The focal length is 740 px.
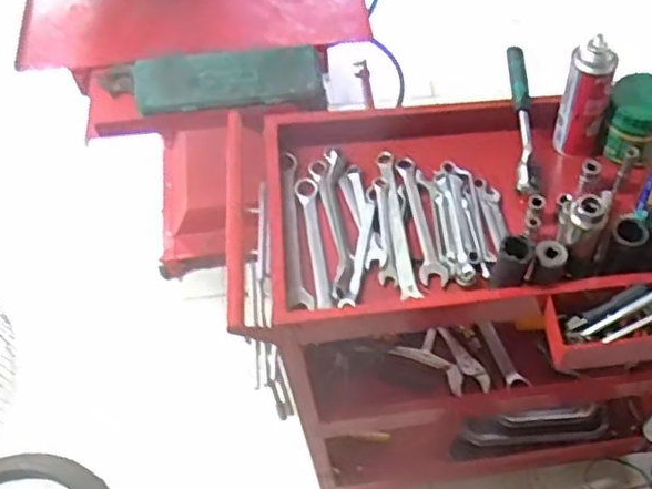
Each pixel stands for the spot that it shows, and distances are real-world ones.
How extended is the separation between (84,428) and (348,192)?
0.809 metres

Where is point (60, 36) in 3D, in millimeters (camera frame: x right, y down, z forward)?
(-429, -344, 1351)

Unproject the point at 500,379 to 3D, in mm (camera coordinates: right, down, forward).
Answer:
(282, 218, 1148)

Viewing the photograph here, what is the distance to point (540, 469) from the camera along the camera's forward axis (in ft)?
4.444

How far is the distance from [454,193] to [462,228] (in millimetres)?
65

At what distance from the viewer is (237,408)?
153.2cm

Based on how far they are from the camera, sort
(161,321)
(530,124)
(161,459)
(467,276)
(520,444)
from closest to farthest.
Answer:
1. (467,276)
2. (530,124)
3. (520,444)
4. (161,459)
5. (161,321)

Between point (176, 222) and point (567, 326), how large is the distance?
1.034 metres

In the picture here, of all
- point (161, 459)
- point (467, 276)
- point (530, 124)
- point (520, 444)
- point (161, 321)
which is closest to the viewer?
point (467, 276)

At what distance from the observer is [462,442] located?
134.1 cm

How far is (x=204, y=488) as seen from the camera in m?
1.448

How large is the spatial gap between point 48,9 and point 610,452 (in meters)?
1.276

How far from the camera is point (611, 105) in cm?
98.9

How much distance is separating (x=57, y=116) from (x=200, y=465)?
909 millimetres

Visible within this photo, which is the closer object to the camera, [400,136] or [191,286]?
[400,136]

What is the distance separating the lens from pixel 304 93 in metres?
1.184

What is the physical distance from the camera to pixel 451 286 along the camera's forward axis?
93.5cm

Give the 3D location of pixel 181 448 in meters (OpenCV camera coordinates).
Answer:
(-0.275, 0.402, 1.496)

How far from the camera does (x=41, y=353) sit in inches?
63.46

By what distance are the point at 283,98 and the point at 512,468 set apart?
2.608 feet

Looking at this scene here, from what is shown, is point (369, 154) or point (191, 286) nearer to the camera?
point (369, 154)

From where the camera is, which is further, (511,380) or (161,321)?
(161,321)

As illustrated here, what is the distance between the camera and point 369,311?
0.882 m
